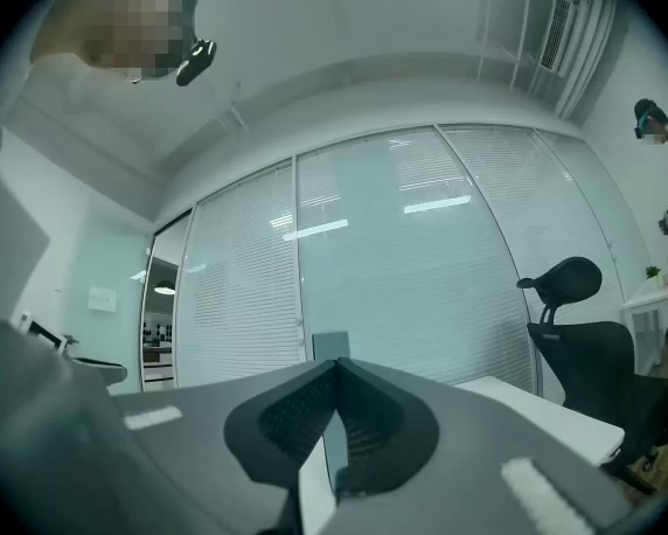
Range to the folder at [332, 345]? Approx. 26.4 centimeters.
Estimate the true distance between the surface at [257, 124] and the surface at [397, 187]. Approx. 190.5 centimeters.
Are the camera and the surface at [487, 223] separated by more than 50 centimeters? Yes.
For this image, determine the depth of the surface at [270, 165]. Approx. 126.0 centimeters.
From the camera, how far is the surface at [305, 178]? Approx. 113.0 centimeters.
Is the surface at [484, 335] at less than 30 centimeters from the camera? No.
